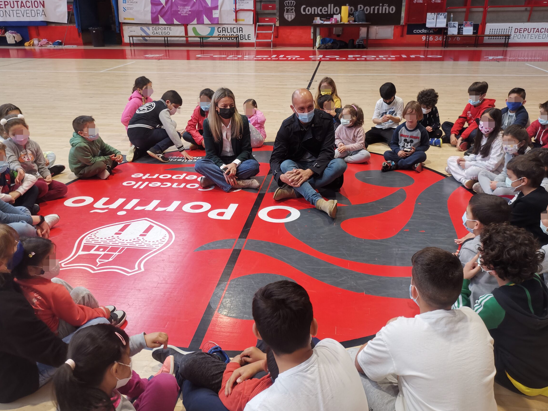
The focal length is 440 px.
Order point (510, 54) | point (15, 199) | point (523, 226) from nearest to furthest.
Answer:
point (523, 226)
point (15, 199)
point (510, 54)

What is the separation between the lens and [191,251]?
3628 mm

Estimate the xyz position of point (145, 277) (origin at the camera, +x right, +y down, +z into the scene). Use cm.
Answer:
(-95, 53, 328)

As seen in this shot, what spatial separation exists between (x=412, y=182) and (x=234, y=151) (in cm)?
201

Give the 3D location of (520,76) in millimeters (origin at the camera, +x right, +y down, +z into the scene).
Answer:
(5824, -3043, 10560)

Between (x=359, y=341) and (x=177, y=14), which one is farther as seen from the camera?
(x=177, y=14)

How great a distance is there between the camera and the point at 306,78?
11.1m

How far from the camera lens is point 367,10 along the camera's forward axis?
56.1 ft

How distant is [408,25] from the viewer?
17.9 m

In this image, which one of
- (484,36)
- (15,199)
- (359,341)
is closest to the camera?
(359,341)

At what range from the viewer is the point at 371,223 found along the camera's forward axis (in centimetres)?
408

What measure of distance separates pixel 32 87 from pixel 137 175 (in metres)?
6.80

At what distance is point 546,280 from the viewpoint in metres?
2.67

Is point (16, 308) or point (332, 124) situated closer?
point (16, 308)

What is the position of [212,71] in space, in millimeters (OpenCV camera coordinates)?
(-1696, -3722, 12314)

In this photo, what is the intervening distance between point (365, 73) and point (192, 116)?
686 centimetres

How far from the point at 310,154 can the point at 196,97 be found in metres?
4.86

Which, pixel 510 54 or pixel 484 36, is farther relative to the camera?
pixel 484 36

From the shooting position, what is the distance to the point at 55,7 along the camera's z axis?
19520 millimetres

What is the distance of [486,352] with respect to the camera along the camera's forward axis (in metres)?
1.69

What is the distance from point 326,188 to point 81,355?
3.51m

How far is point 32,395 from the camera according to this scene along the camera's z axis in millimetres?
2312

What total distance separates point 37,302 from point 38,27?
22.1 m
